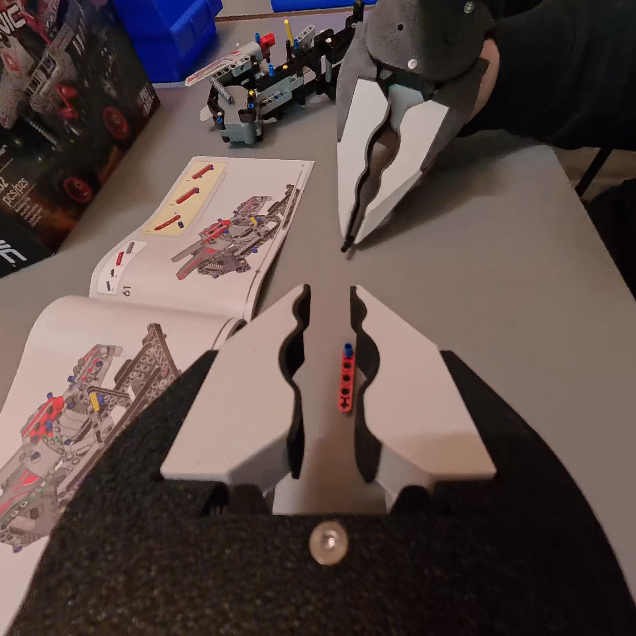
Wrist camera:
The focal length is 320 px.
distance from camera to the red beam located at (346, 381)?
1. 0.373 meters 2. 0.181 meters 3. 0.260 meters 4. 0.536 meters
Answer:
2. 0.181 meters
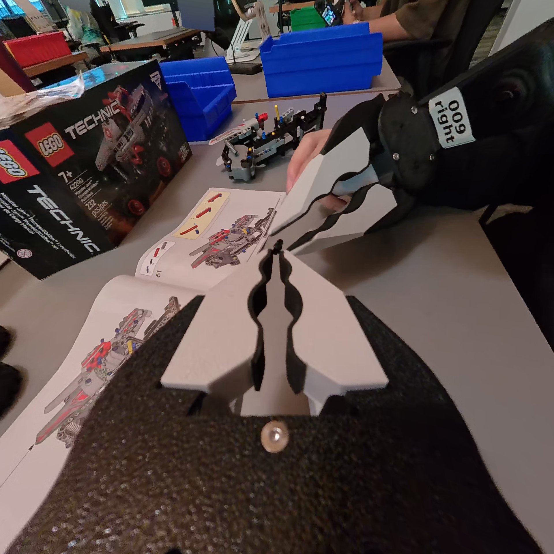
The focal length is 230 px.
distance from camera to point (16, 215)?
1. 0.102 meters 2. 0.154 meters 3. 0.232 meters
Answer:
3. 0.232 meters
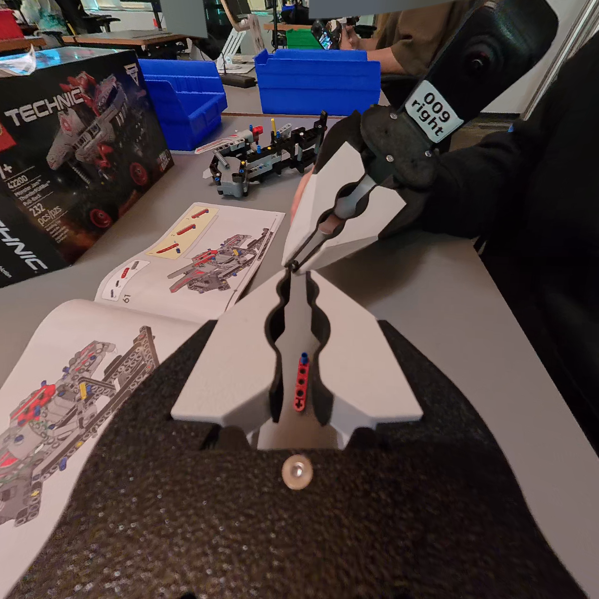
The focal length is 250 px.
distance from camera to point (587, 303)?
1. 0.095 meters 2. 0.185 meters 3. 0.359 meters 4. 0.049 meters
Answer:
2. 0.185 meters
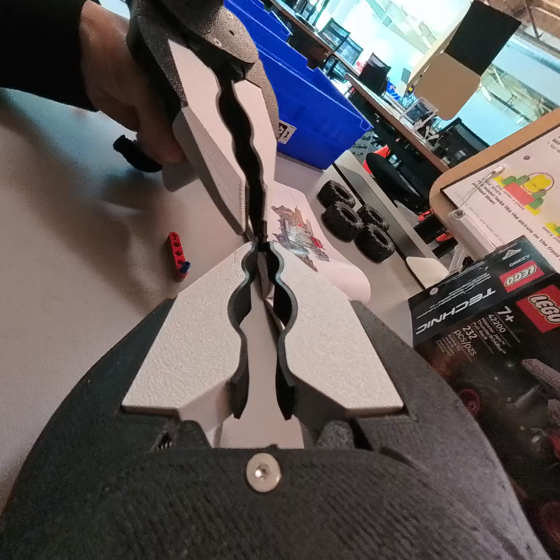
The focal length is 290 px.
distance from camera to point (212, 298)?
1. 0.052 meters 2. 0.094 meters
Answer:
2. 0.094 meters
